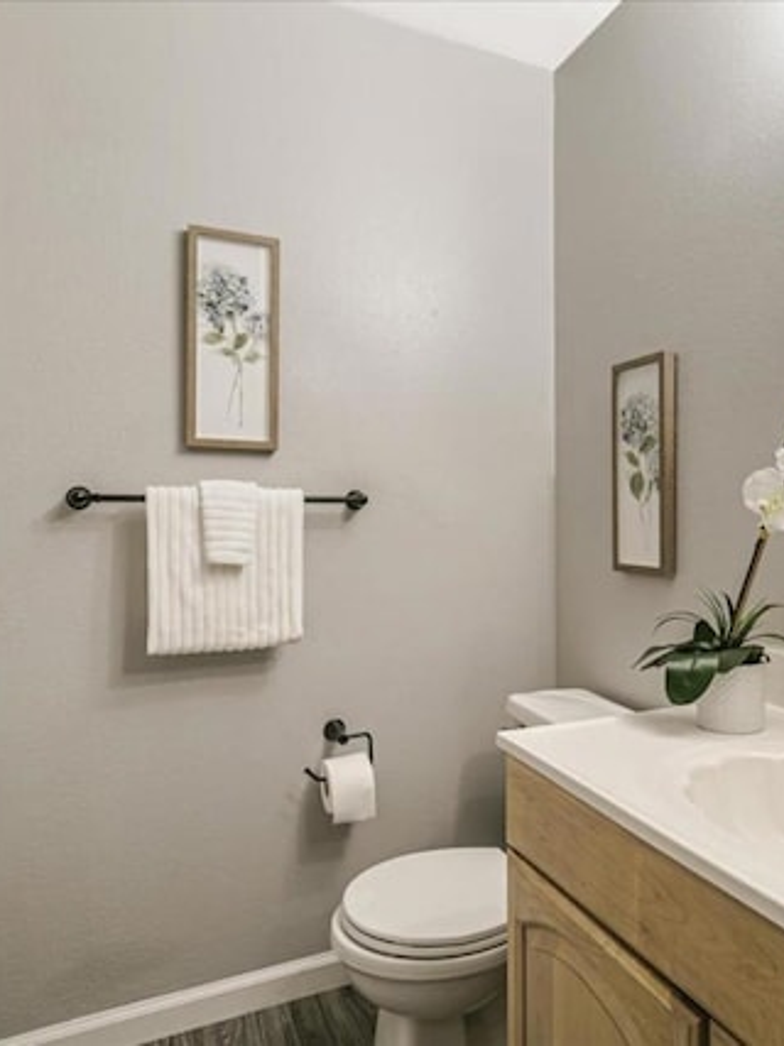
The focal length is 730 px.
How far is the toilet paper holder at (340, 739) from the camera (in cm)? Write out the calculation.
Edges: (304, 773), (371, 732)
Physical span ≈ 19.9 cm
Apparent span = √((371 - 304)² + (773 - 732)²) = 79 px
Distance = focal length · physical span / apparent span = 730 · 19.9 / 79 = 183.9 cm
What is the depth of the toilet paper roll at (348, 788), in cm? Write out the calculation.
Edges: (348, 753), (348, 824)
Physical span ≈ 17.1 cm
Apparent span = 824 - 753 = 71 px
Distance = focal length · physical span / apparent span = 730 · 17.1 / 71 = 175.8 cm
